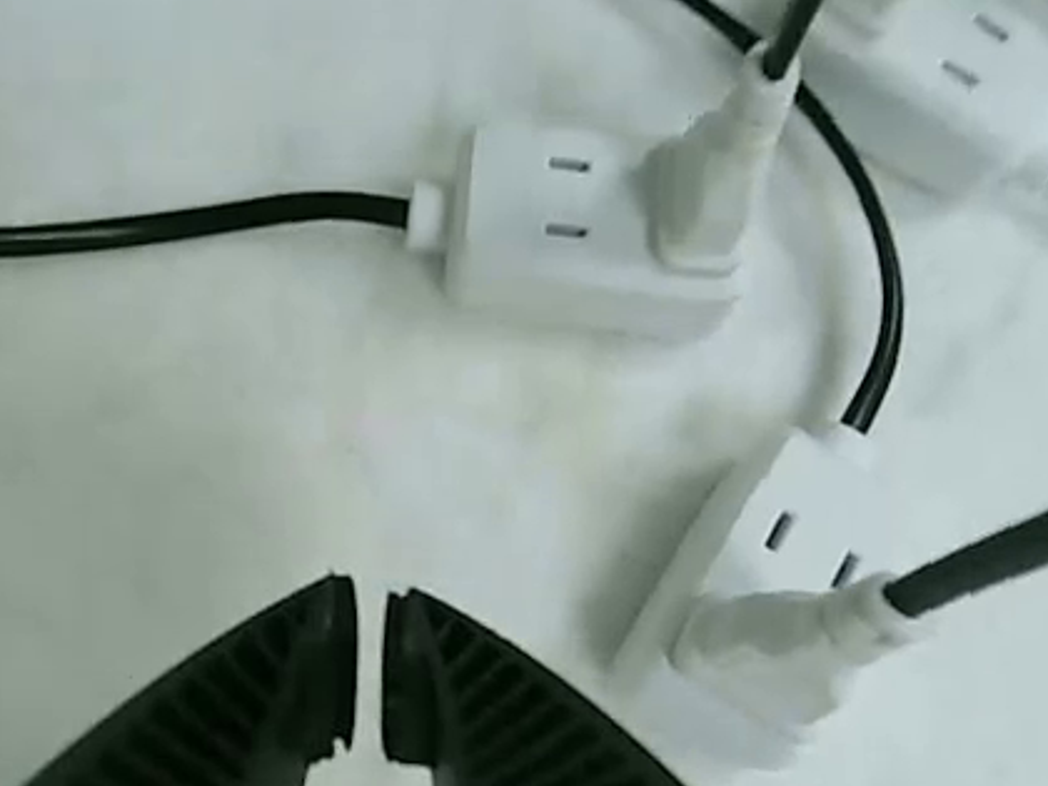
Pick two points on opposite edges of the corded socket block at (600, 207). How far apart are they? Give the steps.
True size ≈ 3.3 cm
Edge pixels: (585, 329), (609, 138)
Apparent size = √((609 − 585)² + (329 − 138)²) = 193 px
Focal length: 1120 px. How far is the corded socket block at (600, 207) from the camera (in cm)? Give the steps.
Distance from the camera = focal length × true size ÷ apparent size = 1120 × 3.3 ÷ 193 = 19.2 cm
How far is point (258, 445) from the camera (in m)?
0.192
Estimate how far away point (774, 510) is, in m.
0.188
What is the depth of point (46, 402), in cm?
19.0
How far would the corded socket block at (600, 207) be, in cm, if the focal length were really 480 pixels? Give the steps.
Distance from the camera = focal length × true size ÷ apparent size = 480 × 3.3 ÷ 193 = 8.2 cm
